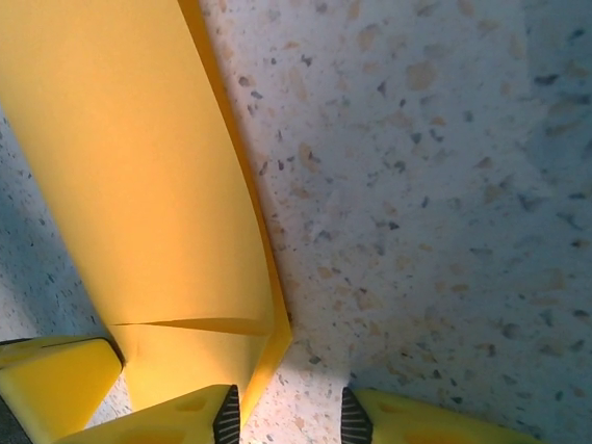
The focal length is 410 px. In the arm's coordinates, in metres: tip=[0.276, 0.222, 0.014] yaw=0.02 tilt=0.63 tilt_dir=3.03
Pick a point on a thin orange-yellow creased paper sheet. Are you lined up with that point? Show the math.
Thin orange-yellow creased paper sheet: at (107, 85)
Going straight down, the gripper lands at: (308, 387)
Error right in the image ~ -0.057 m
Error up in the image ~ 0.069 m
Image right, in the arm's axes = (cos(yaw), sin(yaw)) = (cos(0.02), sin(0.02)) = (1.000, 0.020)
Image up, in the arm's axes = (-sin(yaw), cos(yaw)) = (-0.020, 1.000)
Move = error right * image right + error up * image up = -0.057 * (1.000, 0.020) + 0.069 * (-0.020, 1.000) = (-0.058, 0.068) m
Goal = tip + move = (0.276, 0.222) + (-0.058, 0.068) = (0.218, 0.290) m
Length of the move = sqrt((-0.058)**2 + 0.068**2) = 0.089 m
Lined up (within 0.02 m)? 0.089 >= 0.02, so no
